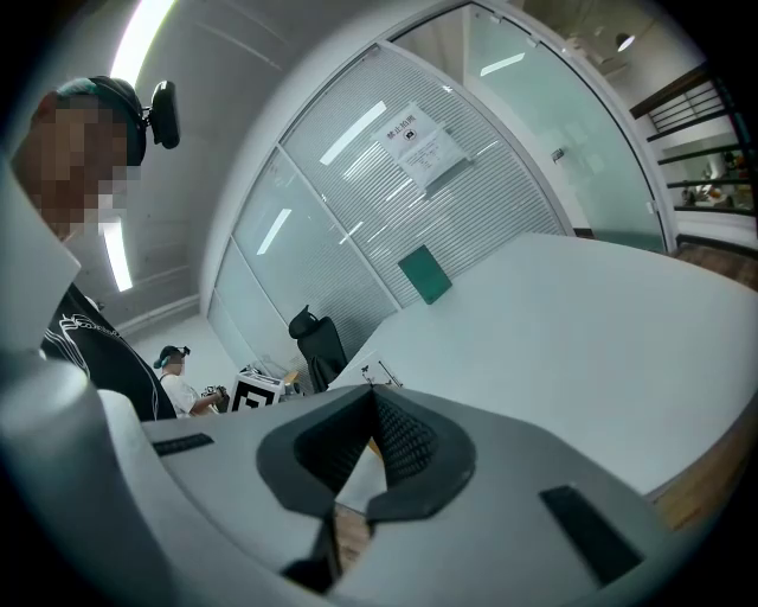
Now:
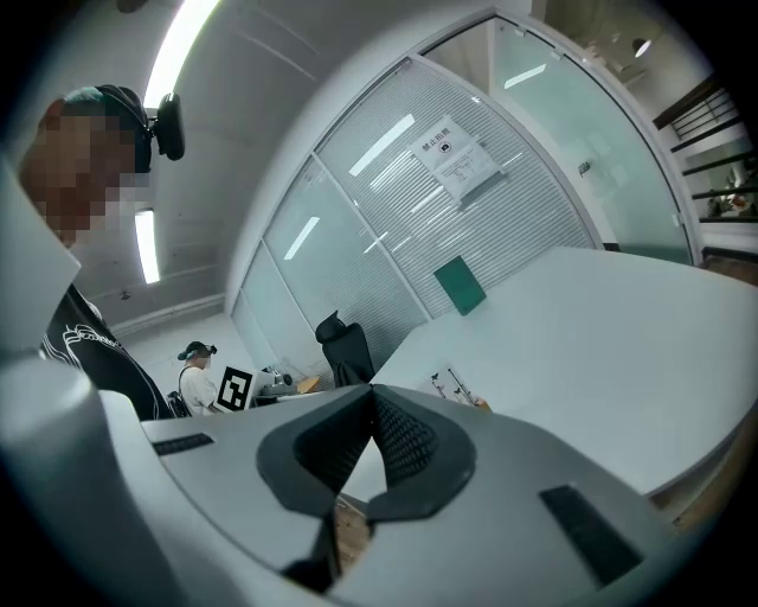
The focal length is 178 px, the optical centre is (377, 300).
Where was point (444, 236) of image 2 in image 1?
[410, 225]
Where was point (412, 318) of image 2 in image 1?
[383, 308]
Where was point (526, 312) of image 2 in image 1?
[485, 301]
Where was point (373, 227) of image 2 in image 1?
[342, 220]
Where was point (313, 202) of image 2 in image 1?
[281, 194]
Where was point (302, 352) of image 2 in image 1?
[281, 348]
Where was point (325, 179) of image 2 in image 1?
[291, 171]
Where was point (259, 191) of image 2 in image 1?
[227, 186]
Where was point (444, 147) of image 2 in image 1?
[409, 135]
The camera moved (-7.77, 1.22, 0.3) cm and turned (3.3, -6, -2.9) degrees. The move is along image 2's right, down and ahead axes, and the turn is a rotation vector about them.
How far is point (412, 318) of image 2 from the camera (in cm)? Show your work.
Same point in image 1: (383, 308)
Lens distortion: small
Corrected for the turn = (383, 308) rotated by (-3.3, 6, 2.9) degrees = (401, 319)
Disparity in x = 401 - 412 = -11 px
Pixels from centre = 401 - 377 = 24 px
Depth = (focal length × move right - pixels from centre × move ahead) / disparity = (178 × (-7.77) - 24 × 0.3) / (-11) = (-1383.06 - 7.2) / (-11) = -1390.26 / (-11) = 126.4 cm
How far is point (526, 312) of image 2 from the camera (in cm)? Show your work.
Same point in image 1: (485, 301)
Lens distortion: too large to triangulate
Depth ≈ 46.4 cm
